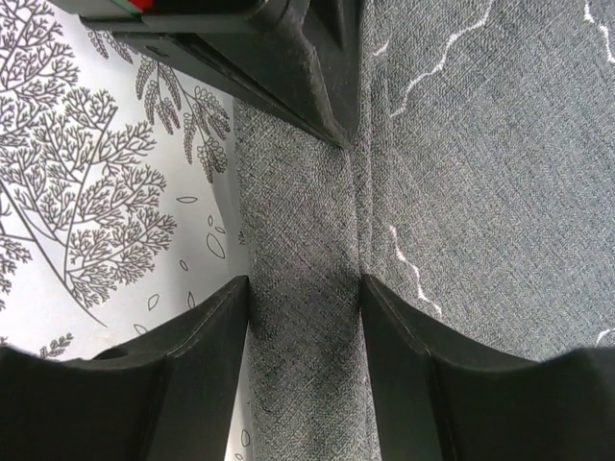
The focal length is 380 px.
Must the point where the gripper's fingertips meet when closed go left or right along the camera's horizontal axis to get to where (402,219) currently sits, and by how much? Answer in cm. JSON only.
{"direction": "right", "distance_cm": 4.2}

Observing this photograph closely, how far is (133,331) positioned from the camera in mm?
146

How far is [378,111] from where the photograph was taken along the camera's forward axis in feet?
0.487

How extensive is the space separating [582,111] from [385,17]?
0.367 ft

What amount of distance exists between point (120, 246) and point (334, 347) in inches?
3.59

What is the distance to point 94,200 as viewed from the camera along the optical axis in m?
0.134

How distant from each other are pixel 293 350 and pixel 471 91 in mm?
132

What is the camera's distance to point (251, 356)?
6.03 inches

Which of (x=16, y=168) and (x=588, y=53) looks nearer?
(x=16, y=168)

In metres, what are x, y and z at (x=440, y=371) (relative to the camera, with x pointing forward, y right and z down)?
(0.061, 0.022, 0.022)

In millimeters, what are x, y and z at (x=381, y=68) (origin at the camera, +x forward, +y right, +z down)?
(145, 28, -64)

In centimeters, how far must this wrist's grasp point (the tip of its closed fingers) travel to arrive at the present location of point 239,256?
2.8

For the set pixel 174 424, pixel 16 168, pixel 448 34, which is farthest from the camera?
pixel 448 34

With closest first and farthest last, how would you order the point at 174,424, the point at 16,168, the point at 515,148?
1. the point at 174,424
2. the point at 16,168
3. the point at 515,148

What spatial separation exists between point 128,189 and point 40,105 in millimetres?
38

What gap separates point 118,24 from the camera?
81mm

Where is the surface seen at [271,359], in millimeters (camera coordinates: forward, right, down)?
(151, -15, 50)

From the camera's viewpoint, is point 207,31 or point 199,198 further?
point 199,198

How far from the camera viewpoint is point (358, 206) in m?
0.150

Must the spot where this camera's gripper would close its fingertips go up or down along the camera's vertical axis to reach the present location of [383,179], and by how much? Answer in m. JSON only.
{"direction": "up", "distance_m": 0.042}

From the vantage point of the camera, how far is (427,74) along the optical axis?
152mm

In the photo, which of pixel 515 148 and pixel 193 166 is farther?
pixel 515 148

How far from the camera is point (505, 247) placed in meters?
0.181

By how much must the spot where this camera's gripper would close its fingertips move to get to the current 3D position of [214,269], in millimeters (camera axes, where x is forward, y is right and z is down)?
(0, -35, -5)

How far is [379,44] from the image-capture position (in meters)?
0.143

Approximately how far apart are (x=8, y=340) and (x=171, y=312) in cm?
5.7

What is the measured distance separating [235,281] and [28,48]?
0.102 m
